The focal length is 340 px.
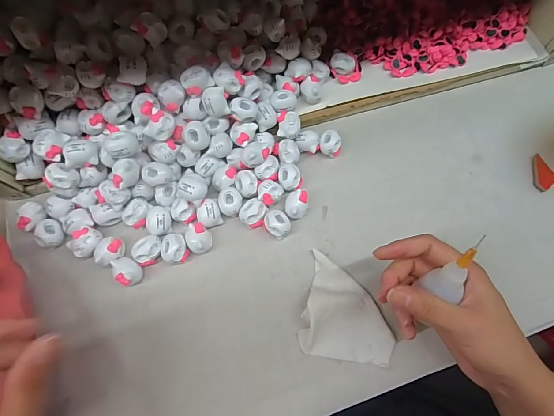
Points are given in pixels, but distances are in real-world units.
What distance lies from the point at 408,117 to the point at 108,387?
0.364m

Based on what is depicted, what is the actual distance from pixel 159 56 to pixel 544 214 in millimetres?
388

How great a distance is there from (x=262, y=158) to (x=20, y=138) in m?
0.205

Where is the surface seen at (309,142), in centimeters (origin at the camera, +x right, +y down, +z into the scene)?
(3.3, -6.4, 32.6)

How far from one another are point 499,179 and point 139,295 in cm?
35.3

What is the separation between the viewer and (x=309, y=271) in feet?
1.008

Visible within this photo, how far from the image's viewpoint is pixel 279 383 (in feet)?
0.917

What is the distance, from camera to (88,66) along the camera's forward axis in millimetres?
288

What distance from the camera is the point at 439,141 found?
337mm

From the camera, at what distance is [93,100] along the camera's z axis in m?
0.311

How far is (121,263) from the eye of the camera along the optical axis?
0.304m

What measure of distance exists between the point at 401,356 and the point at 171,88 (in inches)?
11.56

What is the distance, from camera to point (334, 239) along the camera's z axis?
31.6cm

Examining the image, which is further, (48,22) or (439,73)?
(439,73)

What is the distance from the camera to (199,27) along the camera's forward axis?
0.313 m

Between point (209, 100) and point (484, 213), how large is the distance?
278 mm

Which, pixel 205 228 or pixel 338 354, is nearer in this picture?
pixel 338 354

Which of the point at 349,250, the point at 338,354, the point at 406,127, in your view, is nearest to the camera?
the point at 338,354

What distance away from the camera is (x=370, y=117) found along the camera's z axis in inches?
13.68

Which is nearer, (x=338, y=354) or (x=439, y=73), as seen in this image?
(x=338, y=354)

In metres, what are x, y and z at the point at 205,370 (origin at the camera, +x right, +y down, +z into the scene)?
(-0.056, 0.130, 0.291)

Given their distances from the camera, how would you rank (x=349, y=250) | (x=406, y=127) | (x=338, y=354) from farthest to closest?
(x=406, y=127) > (x=349, y=250) > (x=338, y=354)

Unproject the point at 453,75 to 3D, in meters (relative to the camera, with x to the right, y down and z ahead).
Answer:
(0.189, -0.141, 0.342)
